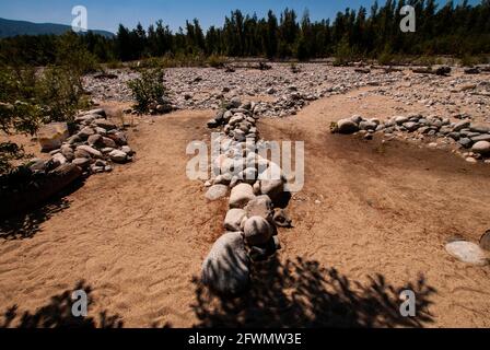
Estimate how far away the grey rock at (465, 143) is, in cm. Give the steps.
Edge pixels: (458, 142), (473, 142)
Actual size ≈ 39.4 cm
Apparent size = 473 - 458 = 15 px
Focal length ≈ 260 px
Depth = focal length · actual size / apparent size = 260 · 39.4 / 15 = 682.9 cm
